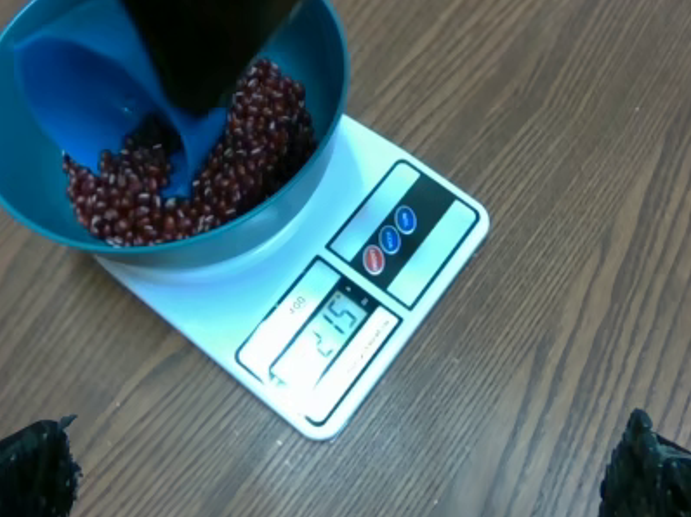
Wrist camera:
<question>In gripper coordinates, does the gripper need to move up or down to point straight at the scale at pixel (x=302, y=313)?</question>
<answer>down</answer>
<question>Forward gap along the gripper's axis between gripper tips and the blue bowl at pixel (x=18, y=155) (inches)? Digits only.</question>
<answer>7.1</answer>
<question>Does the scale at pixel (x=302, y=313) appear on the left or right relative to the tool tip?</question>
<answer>left</answer>
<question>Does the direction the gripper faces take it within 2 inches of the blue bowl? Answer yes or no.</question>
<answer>No</answer>
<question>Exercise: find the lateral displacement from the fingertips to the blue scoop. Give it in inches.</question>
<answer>left: 4.6</answer>
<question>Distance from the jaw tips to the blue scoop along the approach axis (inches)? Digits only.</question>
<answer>7.5</answer>
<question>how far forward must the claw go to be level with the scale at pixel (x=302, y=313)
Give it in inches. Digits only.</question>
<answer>6.7</answer>
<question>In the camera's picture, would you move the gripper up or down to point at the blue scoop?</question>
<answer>up</answer>
